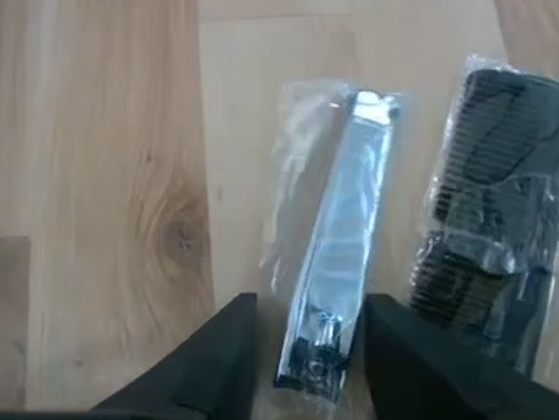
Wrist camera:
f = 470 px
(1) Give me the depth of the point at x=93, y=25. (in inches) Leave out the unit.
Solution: 5.2
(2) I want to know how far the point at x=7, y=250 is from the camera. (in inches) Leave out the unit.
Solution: 4.4
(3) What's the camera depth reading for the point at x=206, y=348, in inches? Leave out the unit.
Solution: 2.9
